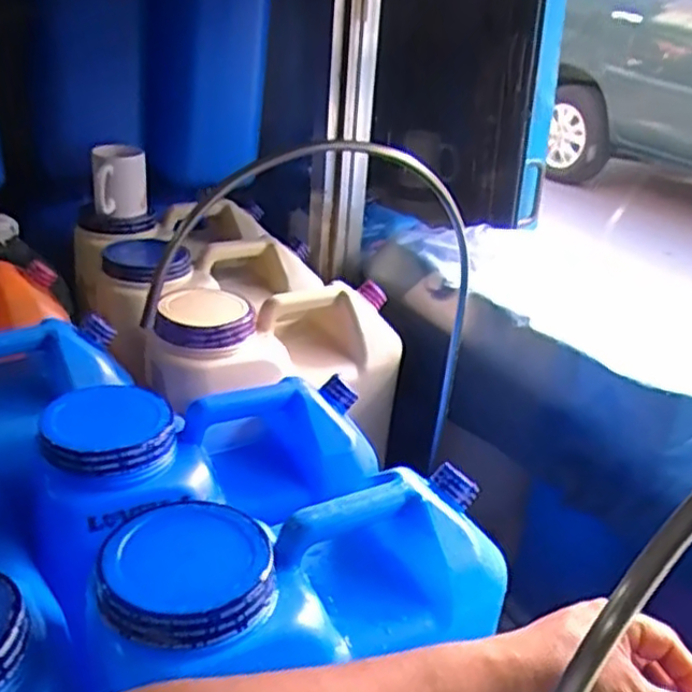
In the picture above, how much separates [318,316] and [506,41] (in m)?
0.707

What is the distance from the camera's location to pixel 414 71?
1507mm

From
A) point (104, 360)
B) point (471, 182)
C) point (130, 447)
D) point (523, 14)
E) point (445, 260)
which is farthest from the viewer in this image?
point (471, 182)

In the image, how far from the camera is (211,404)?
75.9 cm

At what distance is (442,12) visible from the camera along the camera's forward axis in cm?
142.4

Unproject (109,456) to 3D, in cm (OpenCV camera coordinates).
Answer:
(-21.1, 9.8, 65.6)

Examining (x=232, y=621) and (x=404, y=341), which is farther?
(x=404, y=341)

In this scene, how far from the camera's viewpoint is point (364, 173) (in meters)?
1.216

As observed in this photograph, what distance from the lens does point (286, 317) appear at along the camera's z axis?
101.8 centimetres

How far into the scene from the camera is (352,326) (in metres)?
1.033

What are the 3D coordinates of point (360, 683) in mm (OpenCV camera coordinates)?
(7, 174, 379)

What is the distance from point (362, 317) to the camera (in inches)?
40.63

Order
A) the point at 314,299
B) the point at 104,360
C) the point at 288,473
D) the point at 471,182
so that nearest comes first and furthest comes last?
the point at 288,473 < the point at 104,360 < the point at 314,299 < the point at 471,182

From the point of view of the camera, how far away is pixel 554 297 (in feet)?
4.204

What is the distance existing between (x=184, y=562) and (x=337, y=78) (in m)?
0.797

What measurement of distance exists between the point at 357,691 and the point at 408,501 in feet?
0.829

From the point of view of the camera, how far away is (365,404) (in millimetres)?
1023

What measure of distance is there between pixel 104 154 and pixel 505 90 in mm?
735

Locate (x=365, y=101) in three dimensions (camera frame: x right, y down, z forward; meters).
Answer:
(0.031, -0.378, 1.141)

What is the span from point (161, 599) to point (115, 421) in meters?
0.250

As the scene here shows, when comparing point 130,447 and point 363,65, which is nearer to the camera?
point 130,447

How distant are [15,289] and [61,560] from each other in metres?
0.467

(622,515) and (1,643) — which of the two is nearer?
(1,643)
